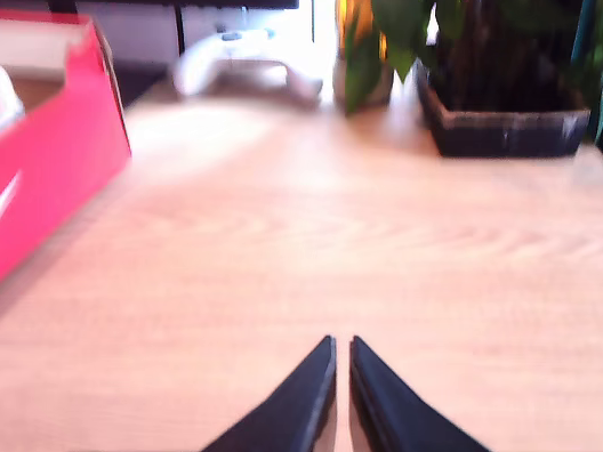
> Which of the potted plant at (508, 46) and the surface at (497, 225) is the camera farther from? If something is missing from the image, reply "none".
potted plant at (508, 46)
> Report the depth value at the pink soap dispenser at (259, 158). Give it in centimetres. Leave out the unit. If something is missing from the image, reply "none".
none
